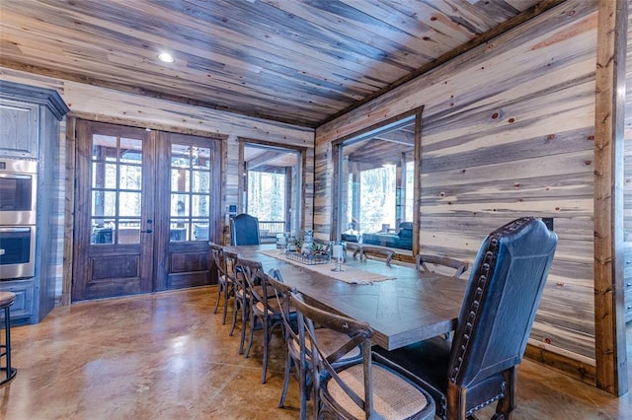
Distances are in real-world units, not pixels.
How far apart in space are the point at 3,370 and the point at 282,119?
4.51 meters

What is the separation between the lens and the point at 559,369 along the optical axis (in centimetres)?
228

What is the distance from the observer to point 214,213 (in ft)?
15.4

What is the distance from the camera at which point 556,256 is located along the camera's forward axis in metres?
2.33

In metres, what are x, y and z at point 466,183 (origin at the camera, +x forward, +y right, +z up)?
(2.99, 1.51, 0.26)

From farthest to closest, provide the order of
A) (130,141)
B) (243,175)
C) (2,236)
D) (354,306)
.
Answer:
(243,175), (130,141), (2,236), (354,306)

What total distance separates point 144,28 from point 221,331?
9.85 feet

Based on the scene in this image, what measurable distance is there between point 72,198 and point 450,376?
14.9 ft

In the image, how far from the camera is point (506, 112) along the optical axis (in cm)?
266

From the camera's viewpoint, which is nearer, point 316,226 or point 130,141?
point 130,141

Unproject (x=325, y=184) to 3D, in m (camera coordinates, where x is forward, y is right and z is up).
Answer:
(5.36, 0.17, 0.45)

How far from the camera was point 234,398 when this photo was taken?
192 cm

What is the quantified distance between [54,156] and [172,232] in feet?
5.37

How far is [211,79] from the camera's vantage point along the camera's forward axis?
3.82 meters

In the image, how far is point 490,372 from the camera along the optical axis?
4.16 ft

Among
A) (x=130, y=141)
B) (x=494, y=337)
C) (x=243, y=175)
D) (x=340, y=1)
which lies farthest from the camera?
(x=243, y=175)

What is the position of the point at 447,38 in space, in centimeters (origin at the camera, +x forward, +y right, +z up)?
(292, 129, 168)

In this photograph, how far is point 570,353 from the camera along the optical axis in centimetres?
223

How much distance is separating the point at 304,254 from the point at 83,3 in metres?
2.81

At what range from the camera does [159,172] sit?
4.29 m

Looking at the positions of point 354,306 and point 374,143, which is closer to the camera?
point 354,306

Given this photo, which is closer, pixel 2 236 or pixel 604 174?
pixel 604 174

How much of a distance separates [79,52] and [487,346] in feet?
14.6
